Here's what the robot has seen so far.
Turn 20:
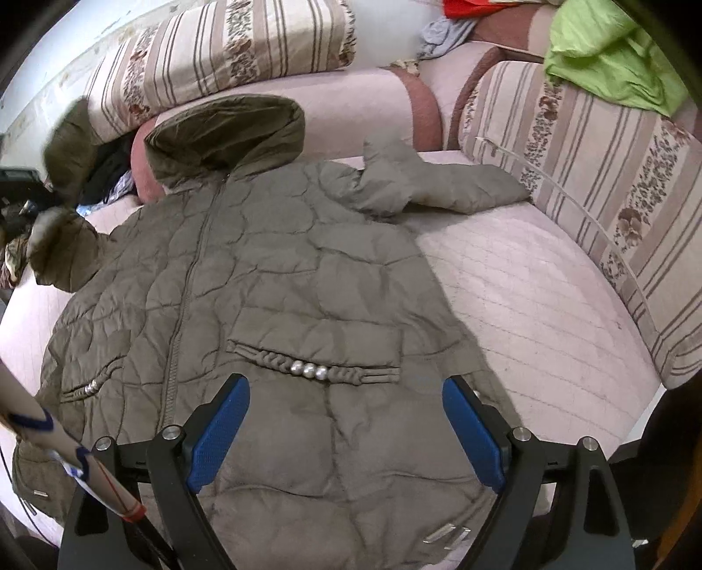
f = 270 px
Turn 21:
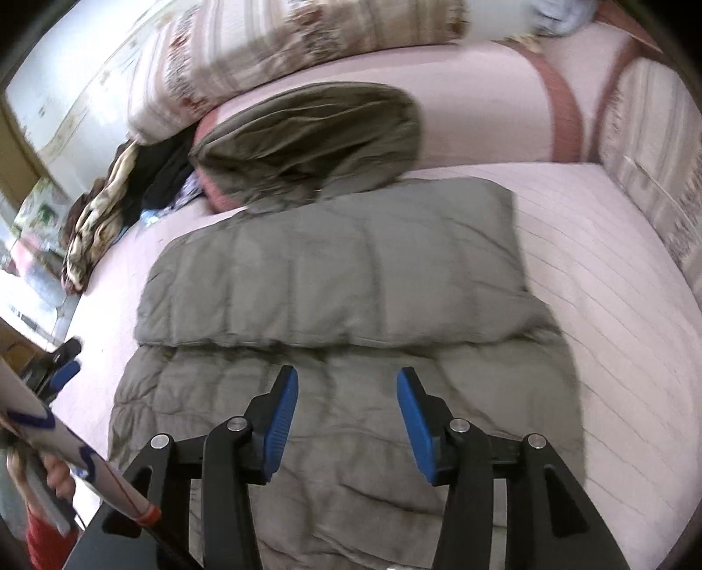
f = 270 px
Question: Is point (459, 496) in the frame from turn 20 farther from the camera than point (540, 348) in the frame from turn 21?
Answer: No

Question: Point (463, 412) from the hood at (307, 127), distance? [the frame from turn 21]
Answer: 31.5 cm

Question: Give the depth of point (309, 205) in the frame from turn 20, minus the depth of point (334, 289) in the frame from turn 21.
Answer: 14.5 cm

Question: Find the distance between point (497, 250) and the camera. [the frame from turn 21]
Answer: 20.5 cm

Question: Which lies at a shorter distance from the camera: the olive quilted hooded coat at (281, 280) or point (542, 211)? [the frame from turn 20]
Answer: The olive quilted hooded coat at (281, 280)

